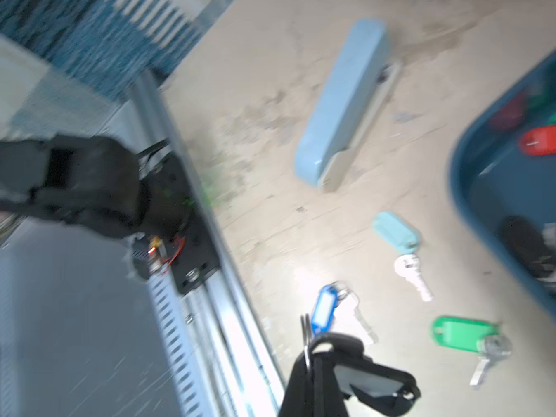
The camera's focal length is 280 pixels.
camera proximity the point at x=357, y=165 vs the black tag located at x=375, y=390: The black tag located at x=375, y=390
